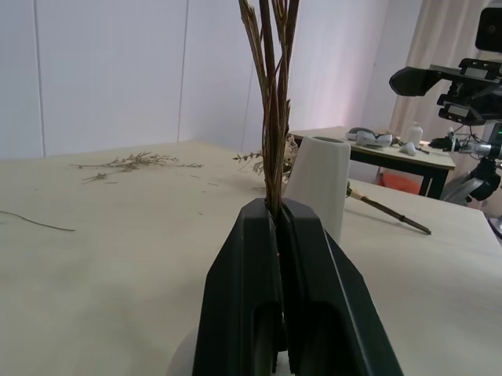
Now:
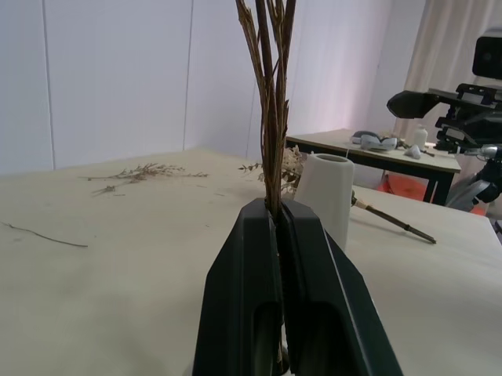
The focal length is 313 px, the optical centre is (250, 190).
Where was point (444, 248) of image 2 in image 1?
[439, 239]
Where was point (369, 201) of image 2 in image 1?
[365, 193]
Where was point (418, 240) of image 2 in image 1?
[413, 230]
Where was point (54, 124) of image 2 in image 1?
[45, 110]
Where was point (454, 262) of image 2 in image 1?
[449, 253]
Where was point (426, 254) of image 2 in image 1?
[421, 245]
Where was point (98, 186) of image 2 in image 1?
[89, 173]
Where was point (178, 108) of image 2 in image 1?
[173, 99]
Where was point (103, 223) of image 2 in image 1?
[93, 209]
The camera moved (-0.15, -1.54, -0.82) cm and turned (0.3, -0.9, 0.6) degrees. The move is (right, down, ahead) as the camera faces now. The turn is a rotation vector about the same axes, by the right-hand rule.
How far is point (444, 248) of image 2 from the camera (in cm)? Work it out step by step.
Match in image 1: (439, 239)
Lens distortion: small
Corrected for the turn = (439, 239) rotated by (-0.3, 0.9, -0.6) degrees = (446, 239)
Parallax in y = 239 - 248 = -9 px, too small to triangulate
Estimated depth ≈ 48.3 cm
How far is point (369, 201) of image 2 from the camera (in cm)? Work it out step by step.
Match in image 1: (365, 193)
Lens distortion: small
Corrected for the turn = (365, 193) rotated by (-0.3, 0.9, -0.6) degrees = (371, 193)
Parallax in y = 193 - 201 = -8 px, too small to triangulate
Estimated depth ≈ 65.2 cm
